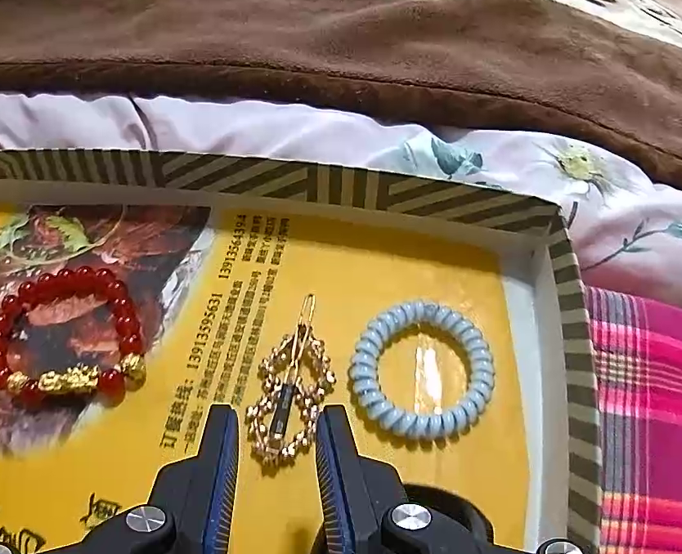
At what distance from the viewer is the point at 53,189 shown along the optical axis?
229 mm

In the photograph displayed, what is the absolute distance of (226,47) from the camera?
409 mm

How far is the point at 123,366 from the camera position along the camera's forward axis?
169 millimetres

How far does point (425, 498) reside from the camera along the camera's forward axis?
5.64 inches

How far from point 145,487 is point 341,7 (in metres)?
0.502

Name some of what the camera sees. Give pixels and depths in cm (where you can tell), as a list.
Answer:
- red bead bracelet (65, 349)
- pale blue coil tie (422, 369)
- tray (572, 337): 16.9 cm
- gold clip (289, 402): 17.3 cm

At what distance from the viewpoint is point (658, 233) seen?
1.019 ft

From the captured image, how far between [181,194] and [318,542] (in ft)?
0.533

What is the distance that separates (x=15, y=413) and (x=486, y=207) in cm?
21.0

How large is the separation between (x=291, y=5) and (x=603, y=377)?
47.6 centimetres

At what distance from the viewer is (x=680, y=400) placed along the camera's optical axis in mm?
181

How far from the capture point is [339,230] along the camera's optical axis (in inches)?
8.72

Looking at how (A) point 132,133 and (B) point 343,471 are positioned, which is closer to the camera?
(B) point 343,471

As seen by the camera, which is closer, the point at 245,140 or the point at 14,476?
the point at 14,476

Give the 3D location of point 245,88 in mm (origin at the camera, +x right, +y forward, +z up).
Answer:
(-73, 378, 152)

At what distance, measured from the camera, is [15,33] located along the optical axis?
1.414 feet

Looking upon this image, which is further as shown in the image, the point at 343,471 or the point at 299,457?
the point at 299,457

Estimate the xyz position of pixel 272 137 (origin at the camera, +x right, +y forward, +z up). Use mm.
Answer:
(-47, 347, 99)
